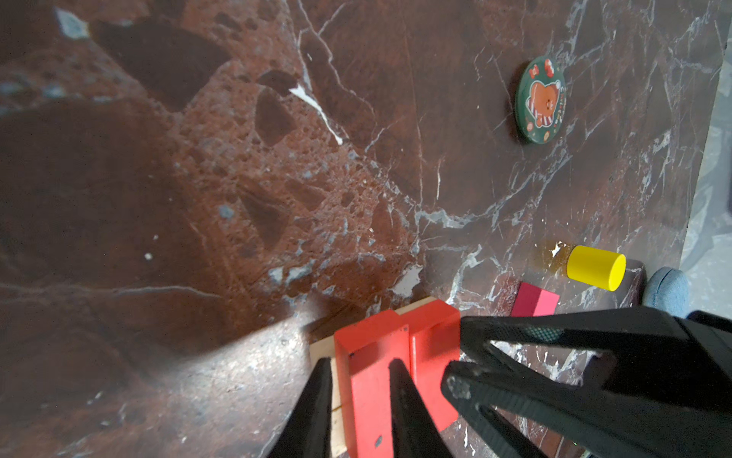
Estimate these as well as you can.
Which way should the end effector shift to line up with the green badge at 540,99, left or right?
Right

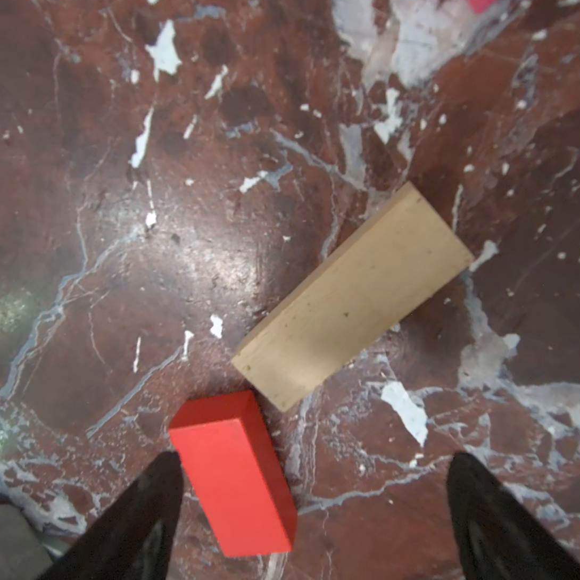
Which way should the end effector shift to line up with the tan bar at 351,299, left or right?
Right

